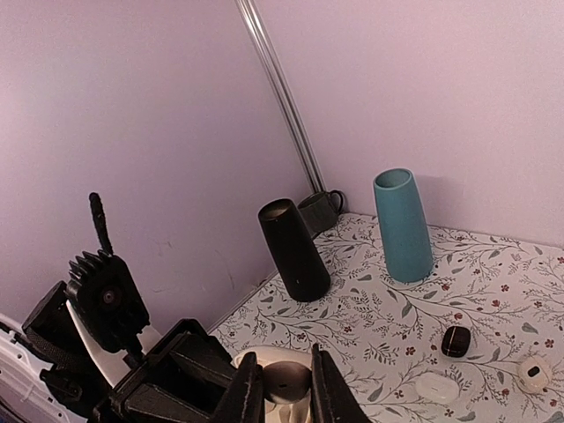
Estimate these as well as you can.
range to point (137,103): 54.5 cm
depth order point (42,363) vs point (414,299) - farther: point (414,299)
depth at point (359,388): 40.2 cm
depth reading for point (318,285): 60.3 cm
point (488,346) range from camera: 35.9 cm
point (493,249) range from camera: 51.3 cm
